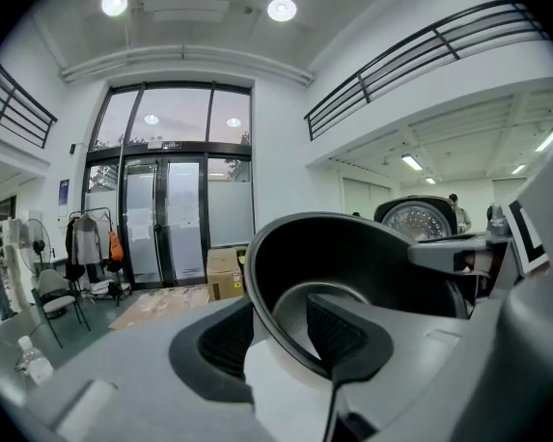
Please tell me the depth of pixel (x=187, y=129) as seen from the camera. Use m.
2.36
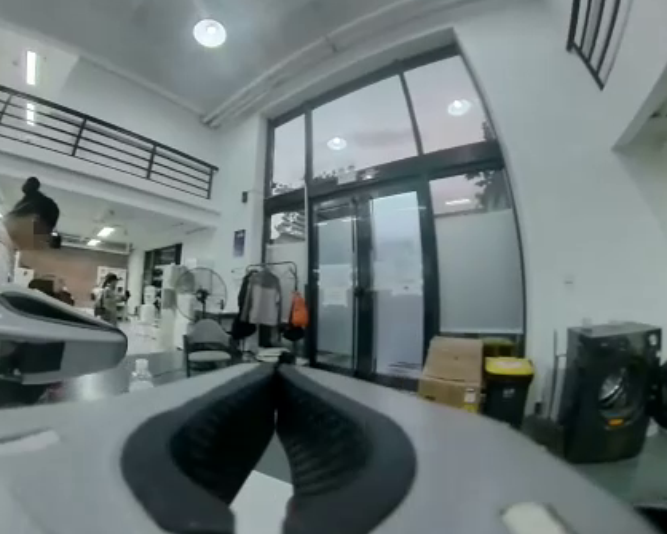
Please tell me the depth of pixel (x=431, y=198) as seen from the camera. Use m.
2.75
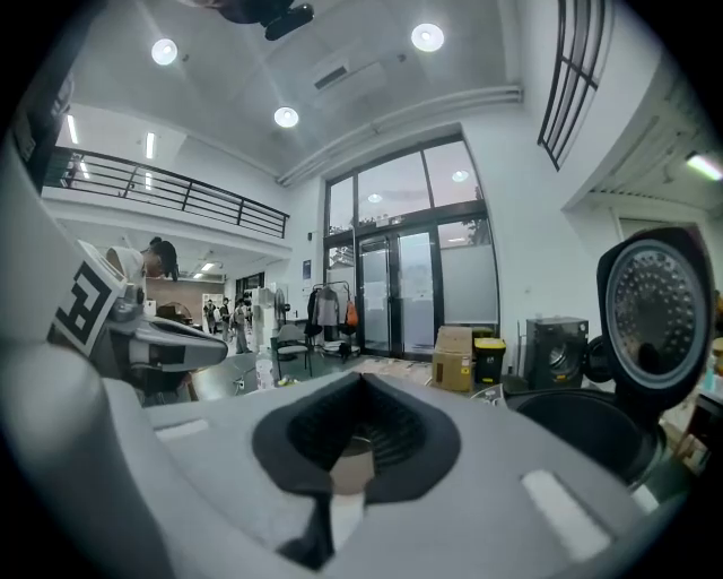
Please tell me the depth of pixel (x=229, y=241) as seen from the camera. Use m.
2.99
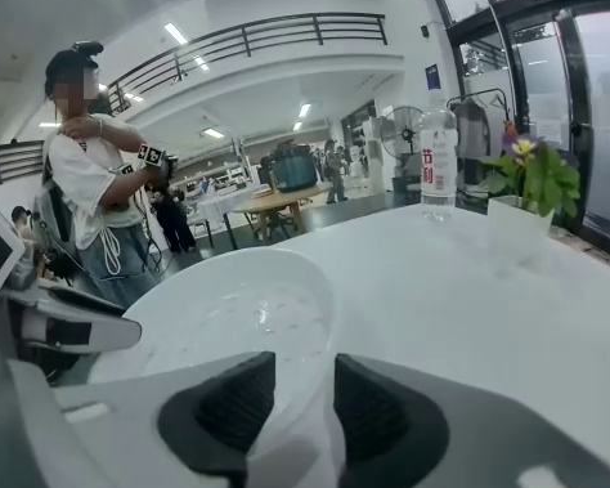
Please tell me the depth of pixel (x=216, y=88) as seen from the camera. Use m.
2.56
